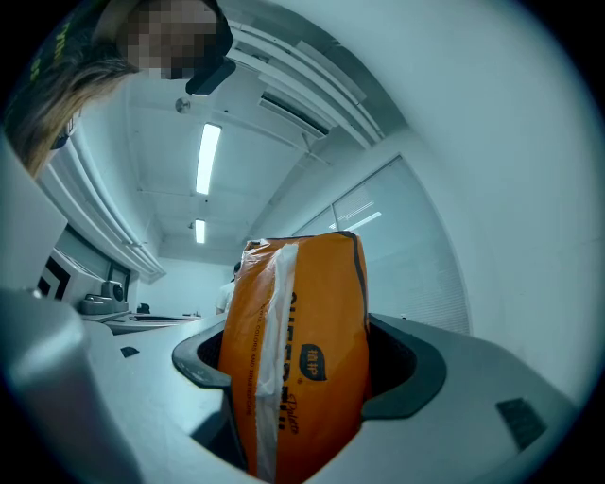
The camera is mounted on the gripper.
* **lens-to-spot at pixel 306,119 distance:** 1.33 meters
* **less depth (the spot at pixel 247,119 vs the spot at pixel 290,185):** the spot at pixel 247,119
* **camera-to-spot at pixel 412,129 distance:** 1.11 meters
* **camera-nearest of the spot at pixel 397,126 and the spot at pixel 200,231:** the spot at pixel 397,126
